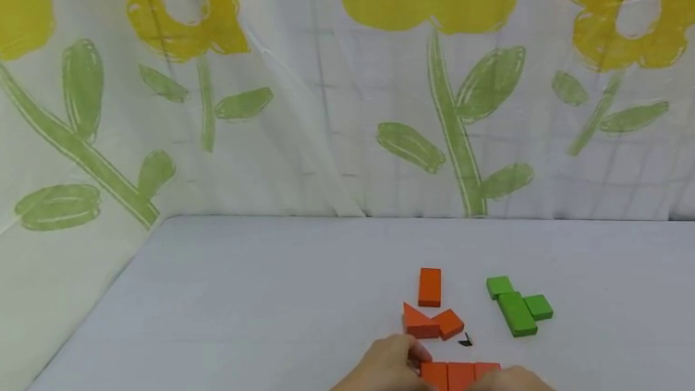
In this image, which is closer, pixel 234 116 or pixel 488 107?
pixel 488 107

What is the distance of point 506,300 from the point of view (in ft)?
1.885

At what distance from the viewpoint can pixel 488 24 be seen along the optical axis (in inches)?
20.12

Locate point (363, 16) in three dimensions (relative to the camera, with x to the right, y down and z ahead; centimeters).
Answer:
(1.9, -25.0, 52.6)

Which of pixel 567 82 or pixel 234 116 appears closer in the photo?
pixel 567 82

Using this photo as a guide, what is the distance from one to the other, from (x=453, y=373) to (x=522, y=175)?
1.056 feet

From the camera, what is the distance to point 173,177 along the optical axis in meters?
0.737

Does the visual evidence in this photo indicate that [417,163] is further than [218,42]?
Yes

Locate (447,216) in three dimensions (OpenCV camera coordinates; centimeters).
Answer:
(16.8, 3.9, 73.2)

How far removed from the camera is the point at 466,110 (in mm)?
601

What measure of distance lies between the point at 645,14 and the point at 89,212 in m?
0.769

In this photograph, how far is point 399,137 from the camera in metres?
0.638

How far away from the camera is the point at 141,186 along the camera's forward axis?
72.5 centimetres

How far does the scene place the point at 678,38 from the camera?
0.492 m

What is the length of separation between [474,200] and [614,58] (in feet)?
1.028

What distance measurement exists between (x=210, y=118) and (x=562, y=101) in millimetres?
504

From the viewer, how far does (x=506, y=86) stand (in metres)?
0.558

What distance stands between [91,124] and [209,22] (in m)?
0.224

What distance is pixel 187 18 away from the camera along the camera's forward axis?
0.544 m

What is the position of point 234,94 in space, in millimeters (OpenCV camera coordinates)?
(-158, -158, 622)

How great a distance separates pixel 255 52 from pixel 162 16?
0.120 m
